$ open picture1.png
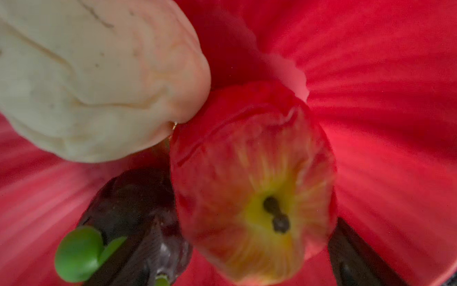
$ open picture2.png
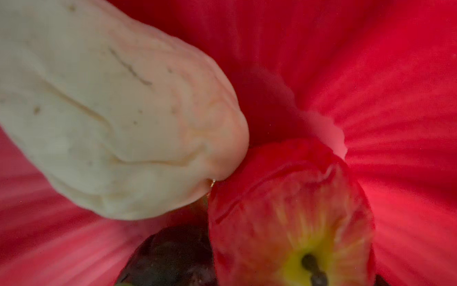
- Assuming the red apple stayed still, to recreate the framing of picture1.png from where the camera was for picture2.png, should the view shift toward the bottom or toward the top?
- toward the bottom
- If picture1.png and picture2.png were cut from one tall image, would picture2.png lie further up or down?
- up
